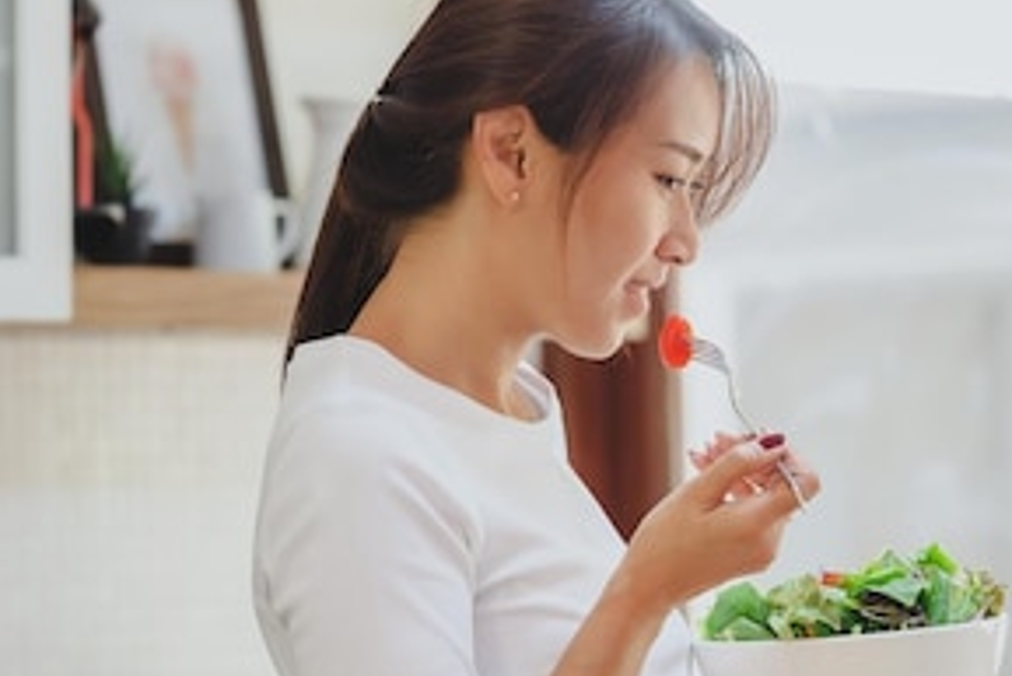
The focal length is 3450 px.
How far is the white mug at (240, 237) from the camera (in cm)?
341.8
